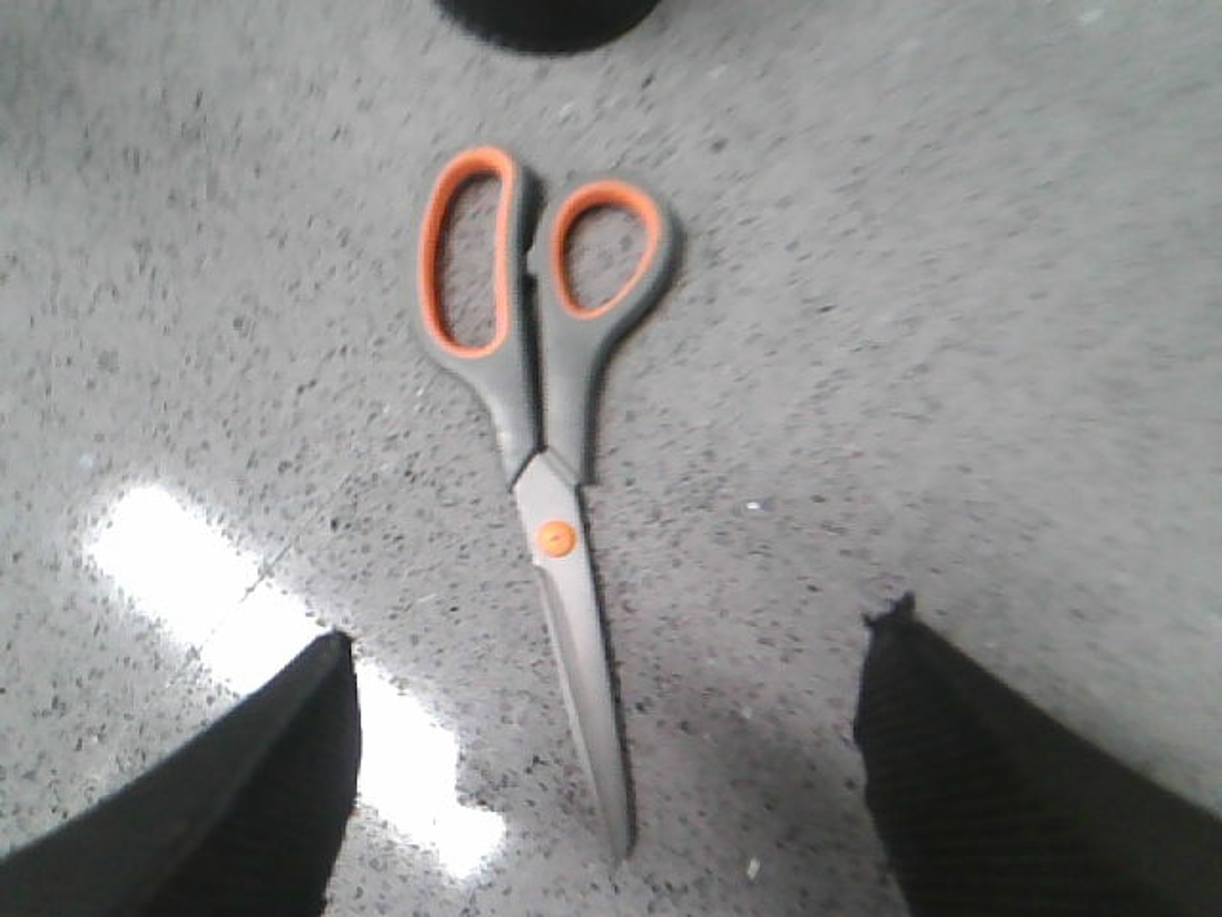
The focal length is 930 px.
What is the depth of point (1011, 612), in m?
0.25
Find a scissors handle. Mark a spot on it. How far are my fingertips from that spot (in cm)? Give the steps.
Where the fingertips would meet: pixel (623, 692), depth ≈ 11.7 cm
Scissors handle: pixel (579, 339), depth ≈ 26.0 cm
Ahead = object depth - fingertip depth = 26.0 - 11.7 = 14.3 cm
Right of the fingertips ≈ -1.2 cm
Down from the fingertips ≈ -6.0 cm
Total distance = sqrt(ahead^2 + right^2 + down^2) = sqrt(14.3^2 + (-1.2)^2 + (-6.0)^2) = 15.6 cm
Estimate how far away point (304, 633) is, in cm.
25.0
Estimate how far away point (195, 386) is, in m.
0.27
